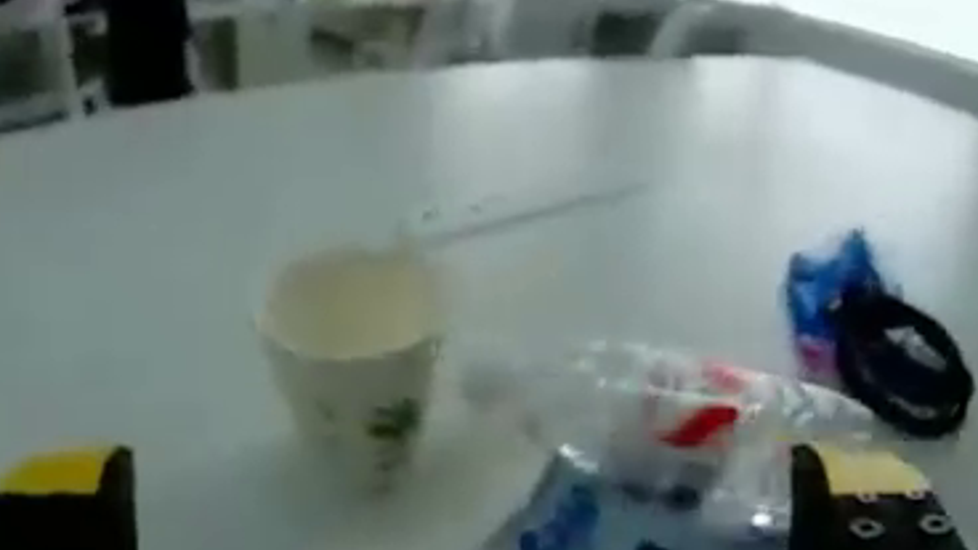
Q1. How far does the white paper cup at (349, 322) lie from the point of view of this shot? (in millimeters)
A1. Approx. 201 mm.

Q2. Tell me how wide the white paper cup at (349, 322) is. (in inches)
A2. Approx. 2.2 in.

